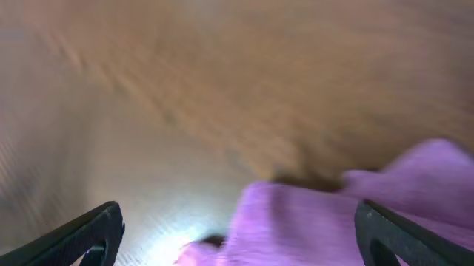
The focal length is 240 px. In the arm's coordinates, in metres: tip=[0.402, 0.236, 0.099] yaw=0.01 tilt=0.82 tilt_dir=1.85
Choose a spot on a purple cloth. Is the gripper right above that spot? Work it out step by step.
Purple cloth: at (292, 225)
Where the gripper would land: (267, 219)
Error right in the image: about 0.017 m
Error up in the image: about -0.004 m
Image right, in the arm's axes = (cos(yaw), sin(yaw)) = (cos(0.01), sin(0.01)) = (1.000, 0.010)
Image up, in the arm's axes = (-sin(yaw), cos(yaw)) = (-0.010, 1.000)
Move = error right * image right + error up * image up = 0.017 * (1.000, 0.010) + (-0.004) * (-0.010, 1.000) = (0.017, -0.004) m
New position = tip + move = (0.402, 0.236) + (0.017, -0.004) = (0.419, 0.232) m
Length of the move = sqrt(0.017^2 + (-0.004)^2) = 0.017 m
Lined up (within 0.02 m)? 0.017 < 0.02, so yes
